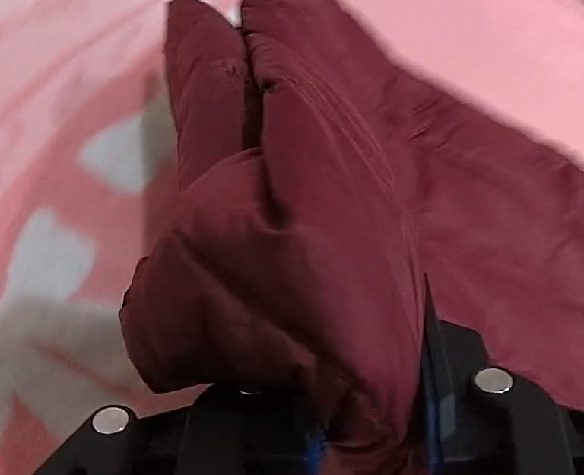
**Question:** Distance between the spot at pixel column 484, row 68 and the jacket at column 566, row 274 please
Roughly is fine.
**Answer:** 26 cm

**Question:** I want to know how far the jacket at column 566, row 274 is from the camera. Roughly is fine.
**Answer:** 24 cm

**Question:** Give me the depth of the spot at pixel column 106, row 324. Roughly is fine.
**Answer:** 20 cm

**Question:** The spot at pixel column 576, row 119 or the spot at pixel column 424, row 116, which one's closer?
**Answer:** the spot at pixel column 424, row 116

